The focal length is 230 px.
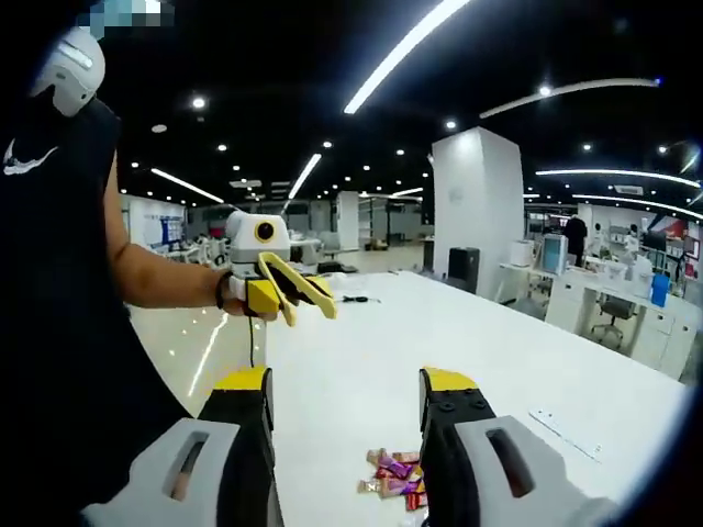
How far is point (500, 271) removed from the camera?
2.56 m

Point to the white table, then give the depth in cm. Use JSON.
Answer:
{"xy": [364, 351], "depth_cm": 76.5}

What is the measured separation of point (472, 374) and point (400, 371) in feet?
0.74

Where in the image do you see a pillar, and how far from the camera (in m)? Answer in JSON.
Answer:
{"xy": [478, 209], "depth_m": 2.513}

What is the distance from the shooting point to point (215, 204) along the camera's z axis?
5170 millimetres

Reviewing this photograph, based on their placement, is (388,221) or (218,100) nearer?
(218,100)

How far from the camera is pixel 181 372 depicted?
5.312 feet

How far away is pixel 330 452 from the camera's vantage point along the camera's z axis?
0.35 m

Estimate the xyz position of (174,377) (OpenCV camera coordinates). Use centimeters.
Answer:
(-160.2, 100.8, 152.3)

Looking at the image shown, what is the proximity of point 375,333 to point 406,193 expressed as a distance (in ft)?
16.38

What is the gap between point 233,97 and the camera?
2.03 m

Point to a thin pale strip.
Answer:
(566, 432)

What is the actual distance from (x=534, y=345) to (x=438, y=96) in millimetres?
2830

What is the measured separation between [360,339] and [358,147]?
398.0 centimetres

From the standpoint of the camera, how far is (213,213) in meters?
5.20

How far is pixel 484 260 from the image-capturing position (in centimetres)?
251.1

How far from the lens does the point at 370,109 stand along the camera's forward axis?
2615 mm

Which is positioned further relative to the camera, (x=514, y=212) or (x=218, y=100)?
(x=514, y=212)

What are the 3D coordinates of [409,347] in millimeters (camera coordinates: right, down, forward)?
(221, 284, 777)
